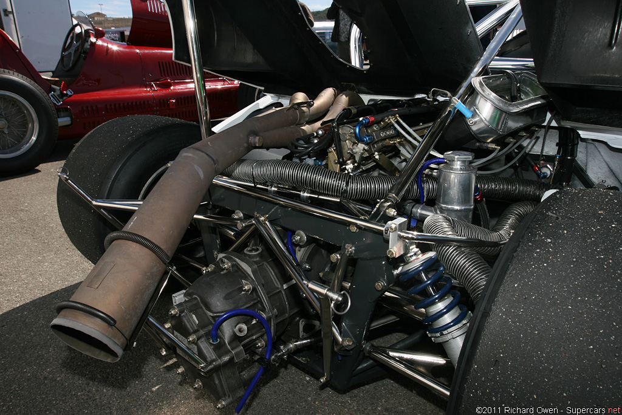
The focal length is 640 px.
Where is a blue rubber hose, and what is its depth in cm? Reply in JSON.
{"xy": [421, 174], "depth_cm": 165.3}
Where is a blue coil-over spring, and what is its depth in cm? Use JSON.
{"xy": [438, 294], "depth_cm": 136.5}
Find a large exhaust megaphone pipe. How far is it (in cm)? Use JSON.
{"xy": [165, 228], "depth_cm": 126.2}
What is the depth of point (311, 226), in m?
1.511
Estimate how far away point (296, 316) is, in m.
1.657
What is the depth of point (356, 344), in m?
1.467
